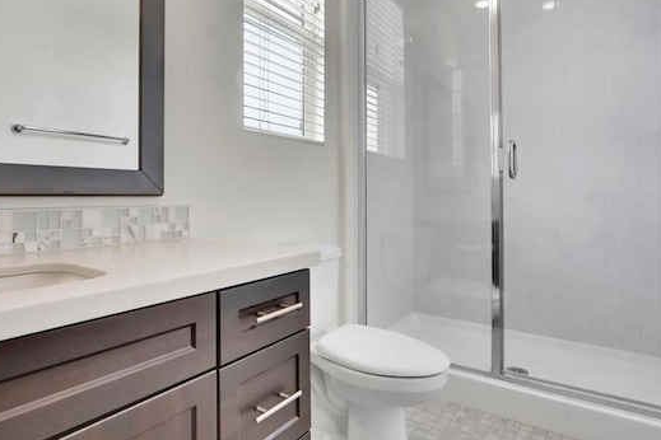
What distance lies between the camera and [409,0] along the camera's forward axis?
7.78 feet

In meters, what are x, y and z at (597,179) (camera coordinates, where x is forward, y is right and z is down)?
(2.27, 1.53, -0.23)

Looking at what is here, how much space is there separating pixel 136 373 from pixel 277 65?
142 centimetres

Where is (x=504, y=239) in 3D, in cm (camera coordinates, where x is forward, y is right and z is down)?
(238, 104, 12)

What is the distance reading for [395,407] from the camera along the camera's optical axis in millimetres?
1456

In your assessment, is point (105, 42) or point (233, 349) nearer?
point (233, 349)

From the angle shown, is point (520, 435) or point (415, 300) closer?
point (520, 435)

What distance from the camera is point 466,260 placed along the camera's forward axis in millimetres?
2434

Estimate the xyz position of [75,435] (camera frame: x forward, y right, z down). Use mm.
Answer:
(526, -331, 280)

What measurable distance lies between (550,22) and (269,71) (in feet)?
5.91

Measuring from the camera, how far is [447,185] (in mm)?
2467

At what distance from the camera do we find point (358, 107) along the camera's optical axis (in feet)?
7.23

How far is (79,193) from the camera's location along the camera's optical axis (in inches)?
40.7

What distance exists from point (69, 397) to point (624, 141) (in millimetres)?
2634

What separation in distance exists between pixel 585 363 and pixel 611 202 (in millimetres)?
892

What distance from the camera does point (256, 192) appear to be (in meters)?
1.59

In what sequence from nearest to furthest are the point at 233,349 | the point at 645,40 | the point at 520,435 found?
the point at 233,349, the point at 520,435, the point at 645,40

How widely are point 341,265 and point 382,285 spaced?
35cm

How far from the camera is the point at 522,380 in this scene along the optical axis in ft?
6.15

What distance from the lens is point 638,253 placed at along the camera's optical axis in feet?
7.12

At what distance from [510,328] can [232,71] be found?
2.12m

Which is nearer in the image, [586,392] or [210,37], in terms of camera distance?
[210,37]

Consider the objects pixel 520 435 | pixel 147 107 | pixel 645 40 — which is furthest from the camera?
pixel 645 40
